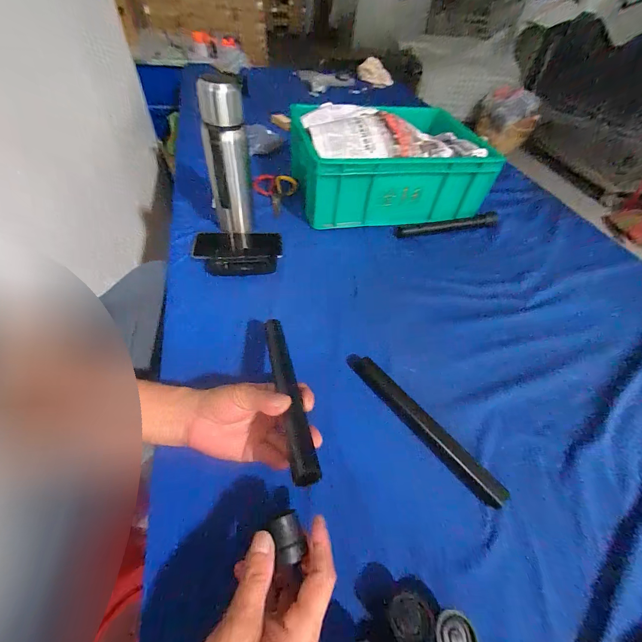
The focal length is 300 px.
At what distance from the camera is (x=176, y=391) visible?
333 mm

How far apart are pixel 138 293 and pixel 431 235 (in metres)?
0.57

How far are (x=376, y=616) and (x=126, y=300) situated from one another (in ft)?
1.74

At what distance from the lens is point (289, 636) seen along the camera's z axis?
0.20 meters

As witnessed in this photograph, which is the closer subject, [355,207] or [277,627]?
[277,627]

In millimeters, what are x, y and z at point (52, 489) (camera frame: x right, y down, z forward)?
(-347, 218, 390)

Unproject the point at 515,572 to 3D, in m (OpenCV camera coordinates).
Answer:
(0.190, 0.246, 0.294)

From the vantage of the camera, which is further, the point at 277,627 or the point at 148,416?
the point at 148,416

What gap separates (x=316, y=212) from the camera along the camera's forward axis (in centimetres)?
61.4

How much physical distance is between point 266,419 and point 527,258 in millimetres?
630

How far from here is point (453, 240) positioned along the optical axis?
0.64m

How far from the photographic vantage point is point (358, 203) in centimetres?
61.3

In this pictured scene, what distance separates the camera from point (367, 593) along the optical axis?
0.914 feet

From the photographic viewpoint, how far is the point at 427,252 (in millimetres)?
613

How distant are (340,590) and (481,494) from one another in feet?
0.58

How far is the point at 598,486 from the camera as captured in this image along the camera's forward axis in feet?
1.16

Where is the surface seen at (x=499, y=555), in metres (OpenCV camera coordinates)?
(0.180, 0.235, 0.303)

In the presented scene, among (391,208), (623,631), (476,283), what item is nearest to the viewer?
(623,631)

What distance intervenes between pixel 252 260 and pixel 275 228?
0.381 feet

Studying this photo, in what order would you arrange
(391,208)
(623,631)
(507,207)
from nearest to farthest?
1. (623,631)
2. (391,208)
3. (507,207)

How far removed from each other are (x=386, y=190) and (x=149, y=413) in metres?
0.55

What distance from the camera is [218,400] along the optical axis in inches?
12.52

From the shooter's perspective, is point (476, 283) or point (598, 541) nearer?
point (598, 541)
